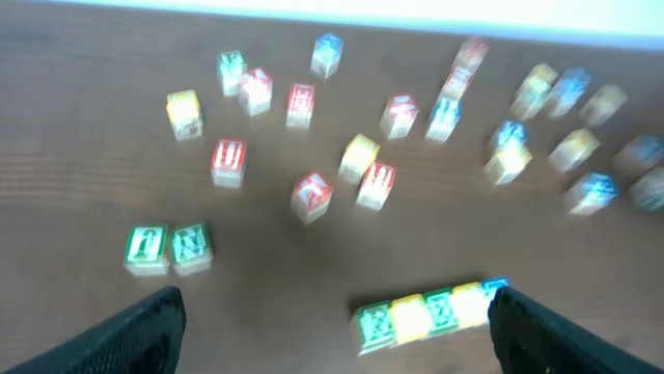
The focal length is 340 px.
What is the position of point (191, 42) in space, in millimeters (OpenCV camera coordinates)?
(-206, -209, 483)

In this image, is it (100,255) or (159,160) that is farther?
(159,160)

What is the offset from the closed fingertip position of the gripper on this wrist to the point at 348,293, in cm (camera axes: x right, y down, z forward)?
(1.5, 7.0, 23.5)

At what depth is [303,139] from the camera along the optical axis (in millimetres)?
422

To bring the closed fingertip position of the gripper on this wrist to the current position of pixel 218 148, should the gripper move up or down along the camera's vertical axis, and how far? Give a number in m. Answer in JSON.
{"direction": "up", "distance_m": 0.075}

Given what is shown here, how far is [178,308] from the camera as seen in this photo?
3.70 inches

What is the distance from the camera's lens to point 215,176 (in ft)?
1.161

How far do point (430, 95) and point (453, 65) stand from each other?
0.097 m

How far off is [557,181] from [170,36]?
1.905ft

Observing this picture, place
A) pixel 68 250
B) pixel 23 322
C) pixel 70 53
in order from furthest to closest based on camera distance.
1. pixel 70 53
2. pixel 68 250
3. pixel 23 322

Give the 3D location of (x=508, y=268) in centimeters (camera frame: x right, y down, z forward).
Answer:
(19.5, 9.0, 37.4)

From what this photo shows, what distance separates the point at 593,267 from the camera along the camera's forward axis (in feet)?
1.291

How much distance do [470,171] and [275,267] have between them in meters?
0.278

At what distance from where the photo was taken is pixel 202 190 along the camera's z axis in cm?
36.2

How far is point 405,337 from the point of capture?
0.288m

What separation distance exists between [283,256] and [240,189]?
3.56 inches

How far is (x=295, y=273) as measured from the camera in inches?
13.04

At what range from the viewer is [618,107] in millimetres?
581

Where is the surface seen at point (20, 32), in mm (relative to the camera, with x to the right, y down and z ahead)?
(-411, -202, 438)

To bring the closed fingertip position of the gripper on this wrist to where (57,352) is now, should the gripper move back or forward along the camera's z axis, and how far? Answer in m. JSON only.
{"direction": "back", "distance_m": 0.035}

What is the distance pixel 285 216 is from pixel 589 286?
352 millimetres

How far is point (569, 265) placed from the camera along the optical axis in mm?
389

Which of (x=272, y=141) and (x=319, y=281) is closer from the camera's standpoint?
(x=319, y=281)

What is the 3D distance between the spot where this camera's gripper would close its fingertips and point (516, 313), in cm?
4.7

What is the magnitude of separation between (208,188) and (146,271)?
0.339 feet

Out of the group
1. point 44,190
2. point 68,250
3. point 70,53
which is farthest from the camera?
point 70,53

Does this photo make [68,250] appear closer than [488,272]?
Yes
